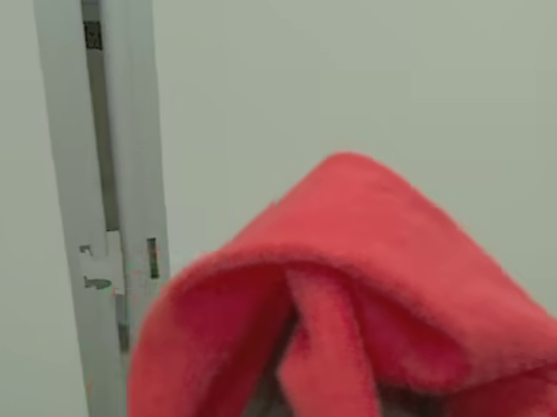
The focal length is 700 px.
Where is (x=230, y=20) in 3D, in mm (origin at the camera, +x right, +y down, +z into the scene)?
(-36, -149, 574)

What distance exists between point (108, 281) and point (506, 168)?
42.9 centimetres

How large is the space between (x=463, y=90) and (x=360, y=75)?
12.2 cm

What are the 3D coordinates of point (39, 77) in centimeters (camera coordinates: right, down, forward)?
(-16.9, -9.3, 51.6)

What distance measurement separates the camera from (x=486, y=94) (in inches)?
27.72

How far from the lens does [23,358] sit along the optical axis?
544 millimetres

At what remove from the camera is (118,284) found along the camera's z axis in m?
0.576

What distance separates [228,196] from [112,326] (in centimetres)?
14.6

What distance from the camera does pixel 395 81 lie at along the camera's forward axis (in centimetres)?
65.4

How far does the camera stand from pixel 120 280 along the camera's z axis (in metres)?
0.574

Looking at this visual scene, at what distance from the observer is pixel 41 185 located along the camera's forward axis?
529mm

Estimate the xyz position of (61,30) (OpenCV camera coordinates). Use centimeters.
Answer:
(-15.3, -12.6, 51.9)

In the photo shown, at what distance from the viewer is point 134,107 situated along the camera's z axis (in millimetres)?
553

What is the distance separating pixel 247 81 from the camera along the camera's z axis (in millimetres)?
590

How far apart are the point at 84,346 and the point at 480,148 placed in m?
0.434

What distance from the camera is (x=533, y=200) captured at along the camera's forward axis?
761 millimetres
